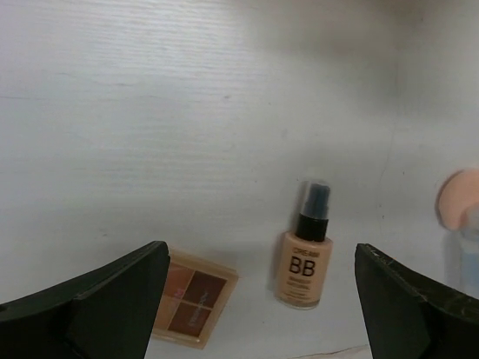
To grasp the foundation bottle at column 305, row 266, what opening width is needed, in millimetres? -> Around 38mm
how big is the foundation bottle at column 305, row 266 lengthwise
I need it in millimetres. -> Around 97mm
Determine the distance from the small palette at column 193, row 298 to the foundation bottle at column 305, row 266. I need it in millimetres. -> Around 87mm
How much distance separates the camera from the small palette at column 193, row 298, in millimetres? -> Around 255mm
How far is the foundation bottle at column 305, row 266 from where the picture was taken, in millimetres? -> Around 253mm
